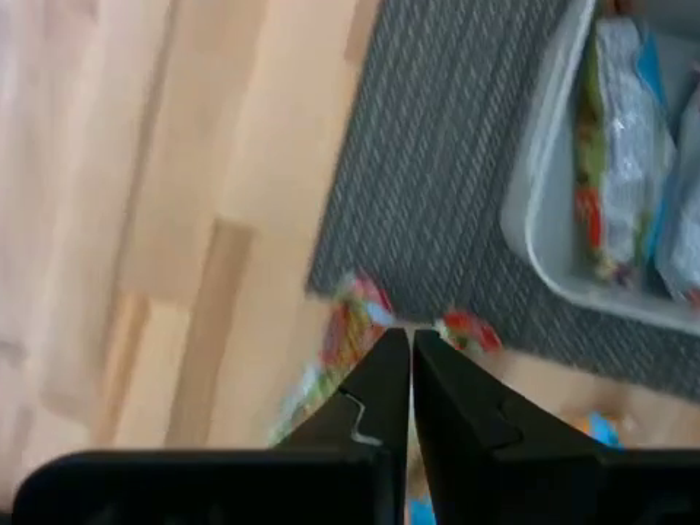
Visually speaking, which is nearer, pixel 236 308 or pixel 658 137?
pixel 658 137

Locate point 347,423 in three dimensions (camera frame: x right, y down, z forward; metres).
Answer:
(0.000, 0.022, 0.063)

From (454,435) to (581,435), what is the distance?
17 mm

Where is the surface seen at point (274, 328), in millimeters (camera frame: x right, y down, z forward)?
(-41, 36, 258)

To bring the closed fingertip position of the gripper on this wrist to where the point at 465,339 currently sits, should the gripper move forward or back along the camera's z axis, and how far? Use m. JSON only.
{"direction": "forward", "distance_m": 0.115}

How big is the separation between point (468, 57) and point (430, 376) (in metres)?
0.202

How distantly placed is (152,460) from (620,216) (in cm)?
22.8

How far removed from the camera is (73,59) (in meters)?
0.254

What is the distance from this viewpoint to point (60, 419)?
10.82 inches

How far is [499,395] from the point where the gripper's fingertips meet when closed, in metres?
0.039

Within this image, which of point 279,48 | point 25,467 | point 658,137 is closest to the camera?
point 658,137

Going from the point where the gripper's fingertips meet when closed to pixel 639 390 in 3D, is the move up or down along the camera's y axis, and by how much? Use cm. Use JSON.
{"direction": "down", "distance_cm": 4.8}

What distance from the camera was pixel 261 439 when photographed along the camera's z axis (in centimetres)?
26.5

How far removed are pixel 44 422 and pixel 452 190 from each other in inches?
10.48

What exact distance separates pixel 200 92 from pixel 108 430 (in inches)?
7.74

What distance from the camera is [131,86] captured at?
0.827 feet

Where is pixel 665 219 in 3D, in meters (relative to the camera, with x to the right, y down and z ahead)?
(0.149, -0.020, 0.216)

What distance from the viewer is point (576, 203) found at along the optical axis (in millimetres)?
231

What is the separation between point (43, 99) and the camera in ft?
0.844

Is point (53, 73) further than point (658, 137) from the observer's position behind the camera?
Yes

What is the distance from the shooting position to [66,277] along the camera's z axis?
0.266 m

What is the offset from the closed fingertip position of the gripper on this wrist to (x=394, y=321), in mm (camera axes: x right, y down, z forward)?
(10, 12, 143)

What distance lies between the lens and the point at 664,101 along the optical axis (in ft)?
0.669

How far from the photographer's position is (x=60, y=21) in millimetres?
252

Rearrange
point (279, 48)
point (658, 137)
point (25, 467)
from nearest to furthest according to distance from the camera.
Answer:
point (658, 137) → point (279, 48) → point (25, 467)

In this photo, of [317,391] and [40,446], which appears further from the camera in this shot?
[40,446]

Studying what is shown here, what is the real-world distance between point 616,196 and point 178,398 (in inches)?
9.83
